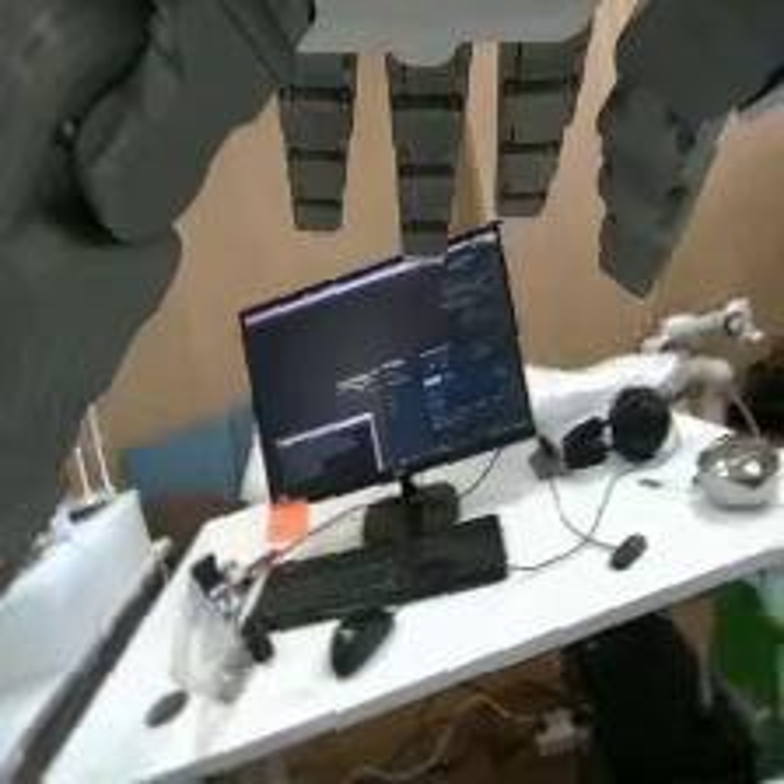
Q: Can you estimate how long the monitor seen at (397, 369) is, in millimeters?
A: Probably 529 millimeters.
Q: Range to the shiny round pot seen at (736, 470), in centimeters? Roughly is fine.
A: 71 centimeters.
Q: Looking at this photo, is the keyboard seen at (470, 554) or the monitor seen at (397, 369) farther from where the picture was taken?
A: The monitor is the farther one.
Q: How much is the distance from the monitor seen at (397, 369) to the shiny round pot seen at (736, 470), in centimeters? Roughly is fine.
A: It's about 57 centimeters.
